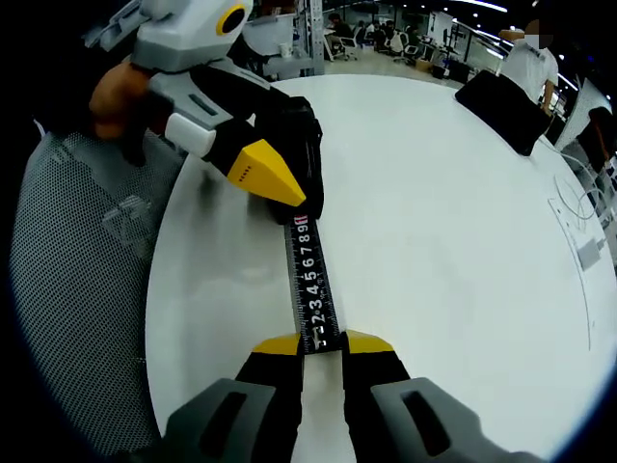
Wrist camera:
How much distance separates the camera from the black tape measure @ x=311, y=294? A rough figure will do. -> Approximately 13 cm
